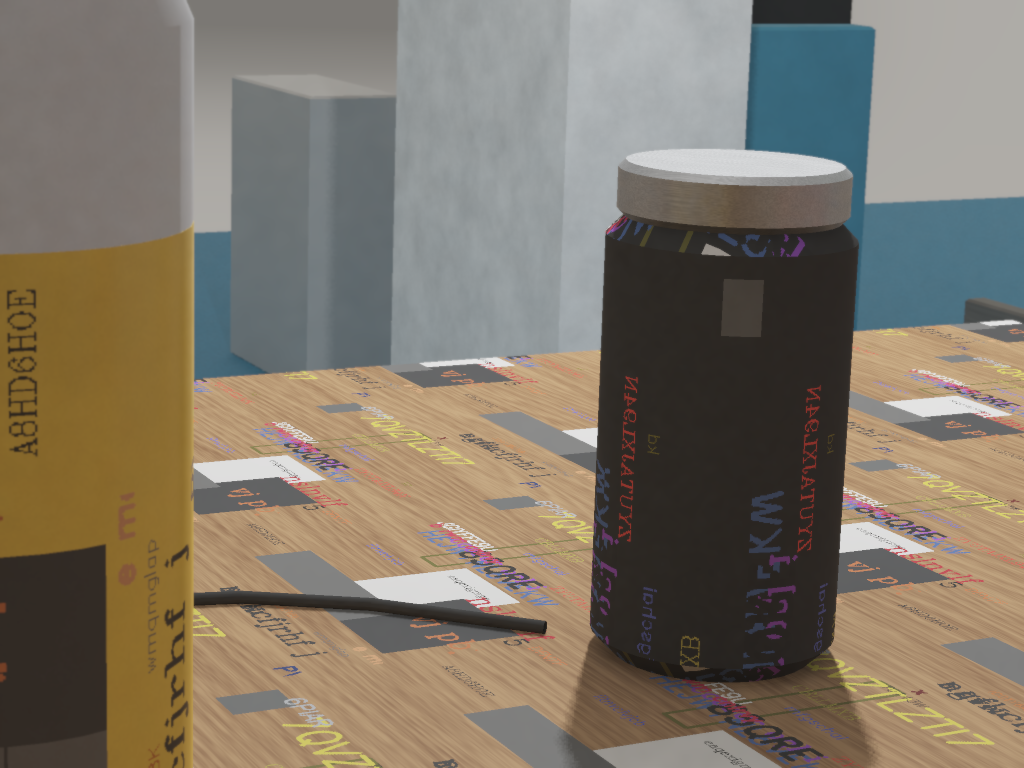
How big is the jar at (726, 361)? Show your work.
Actual span: about 14.5 cm
Endpoints: (712, 681), (736, 150)
Apparent span = sqrt((736 - 712)^2 + (681 - 150)^2) = 532 px
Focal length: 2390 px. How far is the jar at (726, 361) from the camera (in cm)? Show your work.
Depth = focal length * actual span / apparent span = 2390 * 14.5 / 532 = 65.1 cm
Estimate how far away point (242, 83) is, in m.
4.07
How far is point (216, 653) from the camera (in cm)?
65.4
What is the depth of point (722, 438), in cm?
62.3
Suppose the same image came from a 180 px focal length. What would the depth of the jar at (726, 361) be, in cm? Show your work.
Depth = focal length * actual span / apparent span = 180 * 14.5 / 532 = 4.9 cm
